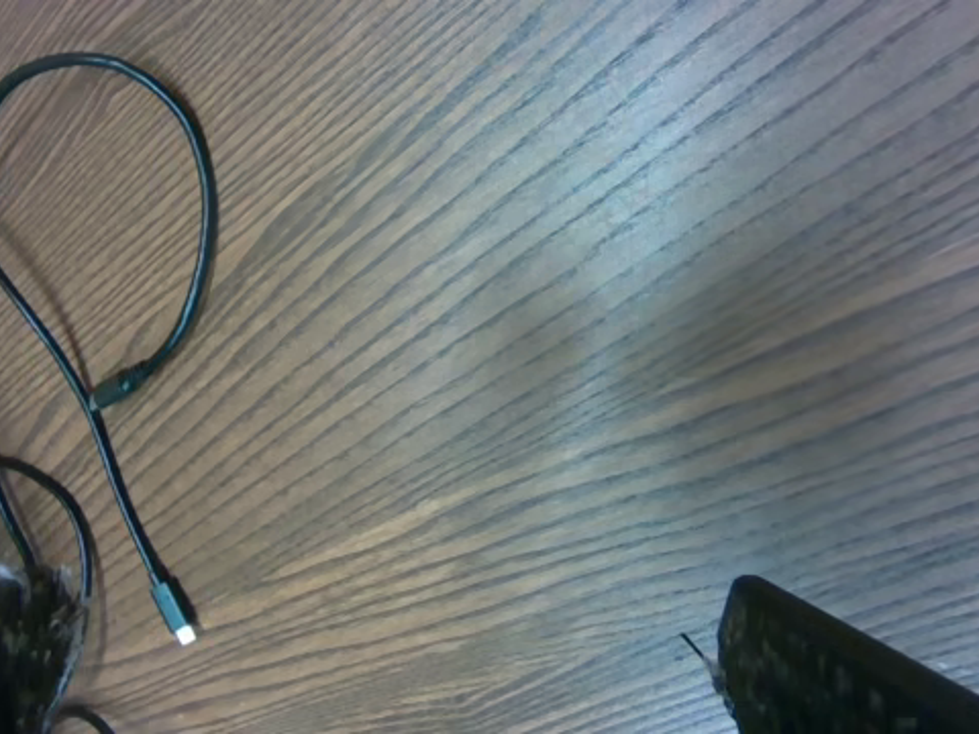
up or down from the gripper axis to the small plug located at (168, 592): down
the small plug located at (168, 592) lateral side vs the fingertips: left
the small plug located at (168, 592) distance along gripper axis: 6.2 inches
